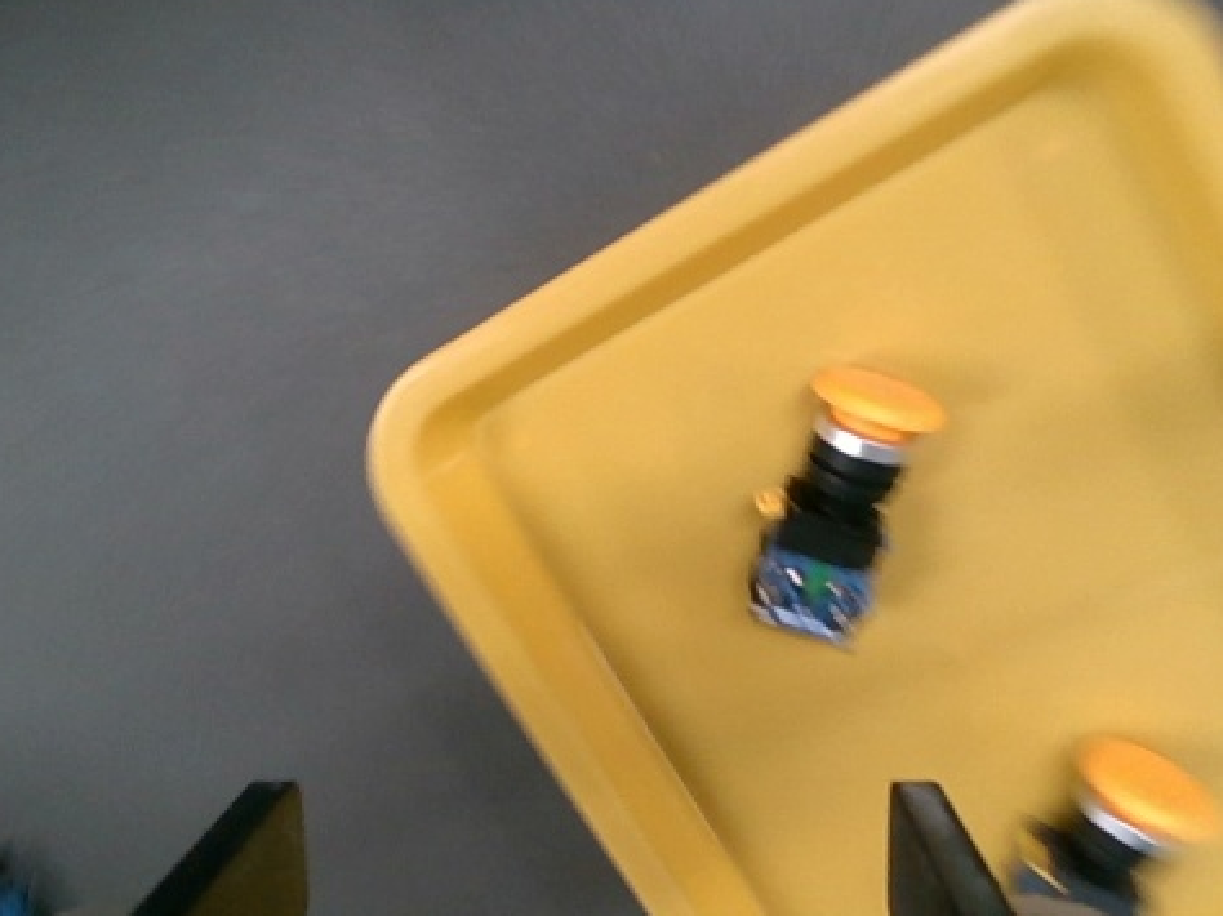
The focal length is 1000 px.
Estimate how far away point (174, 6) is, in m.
0.31
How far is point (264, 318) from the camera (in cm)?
33.7
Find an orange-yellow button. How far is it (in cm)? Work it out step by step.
Position in the image: (883, 408)
Edges: (814, 386), (939, 427)
Size in pixels = √((939 - 814)² + (427 - 386)²) = 132 px
True size ≈ 3.7 cm
Distance = focal length × true size / size in pixels = 1000 × 3.7 / 132 = 28.0 cm
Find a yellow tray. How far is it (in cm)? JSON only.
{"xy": [1170, 532], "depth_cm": 31.1}
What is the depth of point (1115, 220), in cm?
28.8
